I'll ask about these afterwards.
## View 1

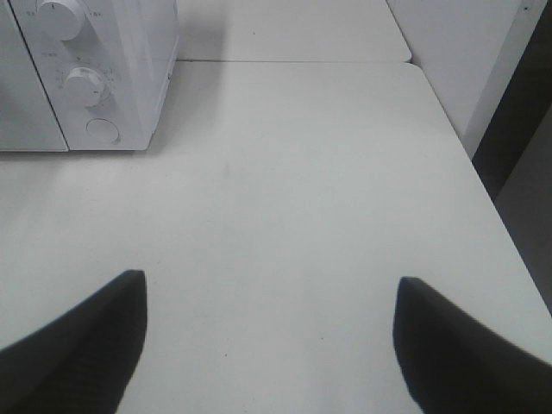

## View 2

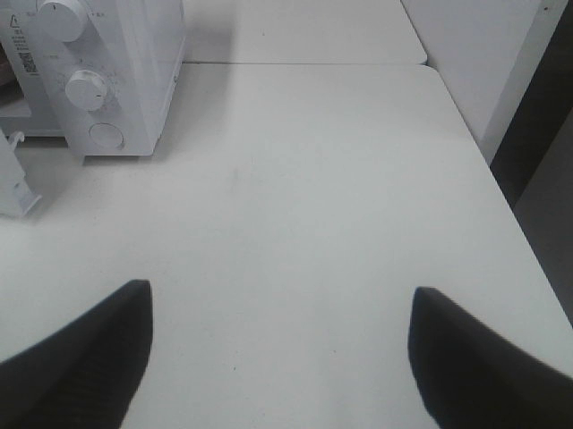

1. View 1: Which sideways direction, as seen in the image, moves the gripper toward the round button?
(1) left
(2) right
1
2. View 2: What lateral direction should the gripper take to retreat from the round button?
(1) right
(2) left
1
